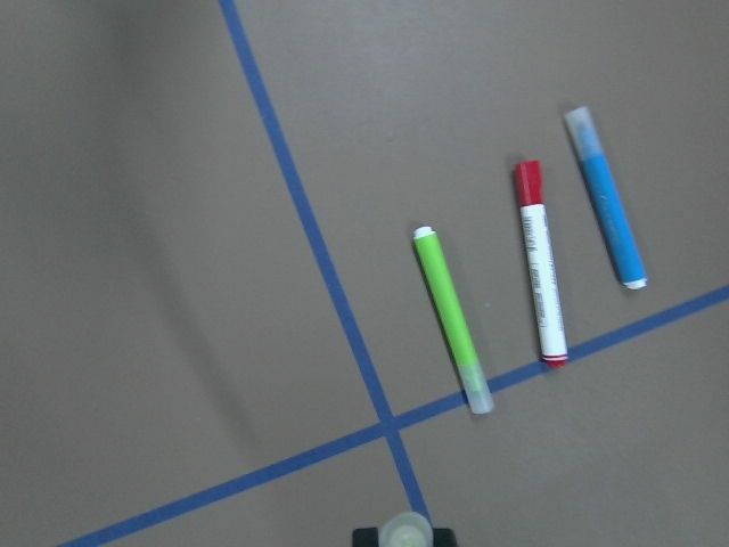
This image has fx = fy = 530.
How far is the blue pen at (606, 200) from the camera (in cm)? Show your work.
Physical span ~ 13.4 cm
Opposite edges: (575, 110), (637, 289)
Apparent span = sqrt((637 - 575)**2 + (289 - 110)**2) = 189 px
Depth = focal length * physical span / apparent span = 530 * 13.4 / 189 = 37.6 cm
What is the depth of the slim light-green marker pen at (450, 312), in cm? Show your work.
Physical span ~ 13.5 cm
Opposite edges: (421, 227), (484, 412)
Apparent span = sqrt((484 - 421)**2 + (412 - 227)**2) = 195 px
Depth = focal length * physical span / apparent span = 530 * 13.5 / 195 = 36.7 cm
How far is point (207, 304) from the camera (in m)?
0.359
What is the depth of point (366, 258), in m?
0.369
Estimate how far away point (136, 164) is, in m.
0.356
